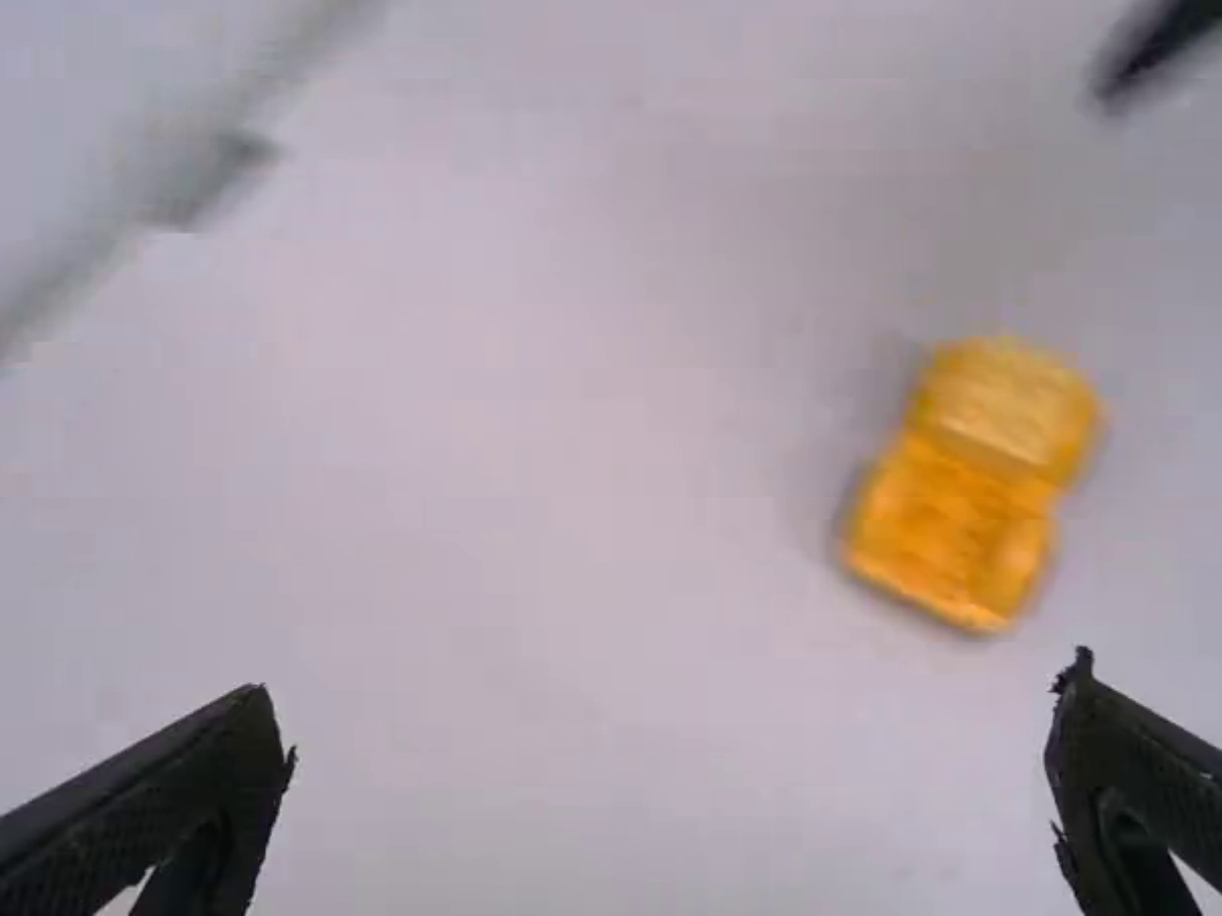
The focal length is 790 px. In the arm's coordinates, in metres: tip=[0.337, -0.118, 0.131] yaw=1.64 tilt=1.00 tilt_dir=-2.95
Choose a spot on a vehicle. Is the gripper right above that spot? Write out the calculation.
Vehicle: at (975, 484)
Spot straight below the gripper: (767, 830)
Offset right in the picture ≈ 0.075 m
Offset up in the picture ≈ 0.098 m
Picture right, in the arm's axes = (cos(yaw), sin(yaw)) = (cos(1.64), sin(1.64)) = (-0.069, 0.998)
Picture up, in the arm's axes = (-sin(yaw), cos(yaw)) = (-0.998, -0.069)
Move = offset right × picture right + offset up × picture up = 0.075 × (-0.069, 0.998) + 0.098 × (-0.998, -0.069) = (-0.103, 0.068) m
New position = tip + move = (0.337, -0.118) + (-0.103, 0.068) = (0.234, -0.050) m
Length of the move = √((-0.103)² + 0.068²) = 0.123 m
Lined up (within 0.02 m)? 0.123 ≥ 0.02, so no
